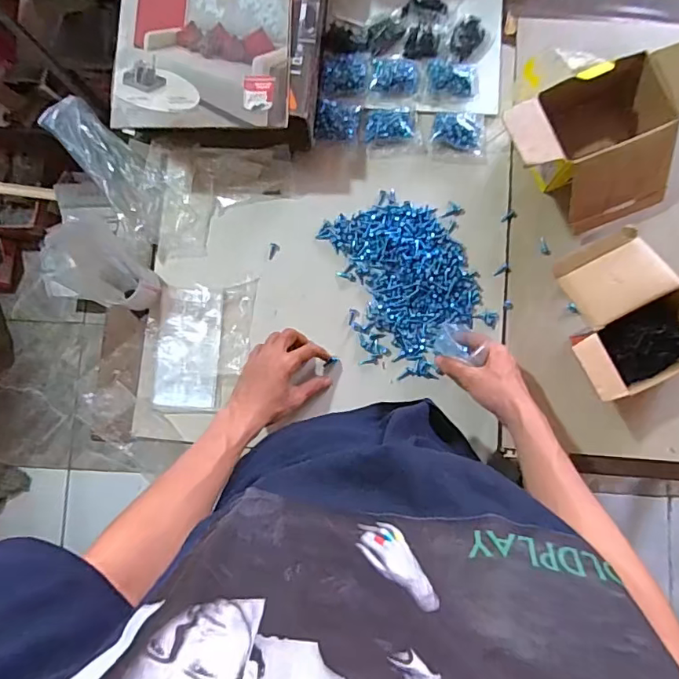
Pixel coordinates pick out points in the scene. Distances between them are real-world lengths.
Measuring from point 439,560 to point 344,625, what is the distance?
8.1 cm

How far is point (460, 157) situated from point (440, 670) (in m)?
0.623

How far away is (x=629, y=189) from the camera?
626 millimetres

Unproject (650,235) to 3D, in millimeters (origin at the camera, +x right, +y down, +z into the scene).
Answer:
(430, -145, 688)

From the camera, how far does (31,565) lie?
0.310 meters

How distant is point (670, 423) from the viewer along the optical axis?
0.645 metres

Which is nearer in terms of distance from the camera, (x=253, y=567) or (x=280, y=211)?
(x=253, y=567)

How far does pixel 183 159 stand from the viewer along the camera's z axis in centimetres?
67.6

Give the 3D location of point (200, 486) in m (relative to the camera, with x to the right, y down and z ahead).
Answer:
(-0.125, 0.132, 0.472)

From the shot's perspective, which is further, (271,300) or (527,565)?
(271,300)

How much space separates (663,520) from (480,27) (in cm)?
129.9

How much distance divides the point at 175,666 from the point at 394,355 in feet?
1.639

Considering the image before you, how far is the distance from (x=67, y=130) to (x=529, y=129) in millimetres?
601

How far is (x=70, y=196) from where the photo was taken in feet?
4.507

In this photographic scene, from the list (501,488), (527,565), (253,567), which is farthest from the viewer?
(501,488)

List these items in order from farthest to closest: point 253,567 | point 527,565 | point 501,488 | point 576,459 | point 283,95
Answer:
point 576,459 → point 283,95 → point 501,488 → point 527,565 → point 253,567

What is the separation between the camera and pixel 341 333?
2.218ft

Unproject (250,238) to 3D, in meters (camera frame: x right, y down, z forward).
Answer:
(-0.121, -0.138, 0.690)

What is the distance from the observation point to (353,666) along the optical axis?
0.679 ft

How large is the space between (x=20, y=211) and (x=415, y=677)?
5.361 ft

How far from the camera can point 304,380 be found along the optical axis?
2.165ft

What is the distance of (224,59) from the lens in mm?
602

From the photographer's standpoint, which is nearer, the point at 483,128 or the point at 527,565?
the point at 527,565
